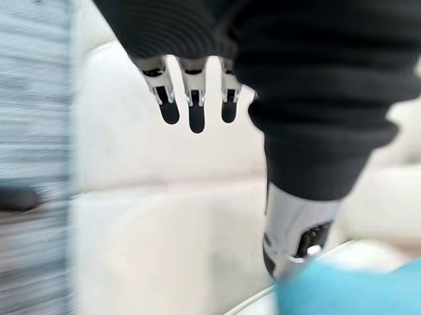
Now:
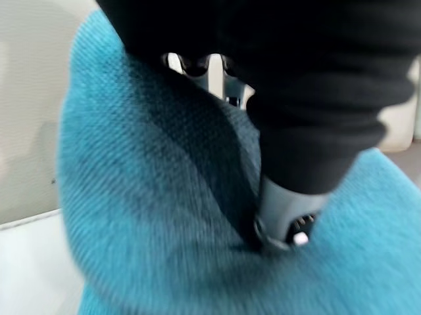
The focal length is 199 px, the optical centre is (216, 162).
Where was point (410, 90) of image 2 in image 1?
on the gripper
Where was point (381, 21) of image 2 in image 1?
on the gripper
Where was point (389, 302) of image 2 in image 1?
out of view
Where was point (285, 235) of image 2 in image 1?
on the gripper
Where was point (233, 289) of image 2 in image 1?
out of view
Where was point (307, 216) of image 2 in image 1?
on the gripper
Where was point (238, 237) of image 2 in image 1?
out of view
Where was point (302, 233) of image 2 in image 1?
on the gripper
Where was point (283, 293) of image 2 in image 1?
out of view
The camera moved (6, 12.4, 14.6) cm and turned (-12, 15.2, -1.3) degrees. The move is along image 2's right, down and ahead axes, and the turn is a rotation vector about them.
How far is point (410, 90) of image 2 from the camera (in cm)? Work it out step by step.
Match in image 1: it moves with the camera, so can't triangulate
Depth by eye ≈ 5.1 cm
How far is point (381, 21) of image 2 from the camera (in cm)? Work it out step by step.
Match in image 1: it moves with the camera, so can't triangulate
Depth by eye ≈ 3.8 cm
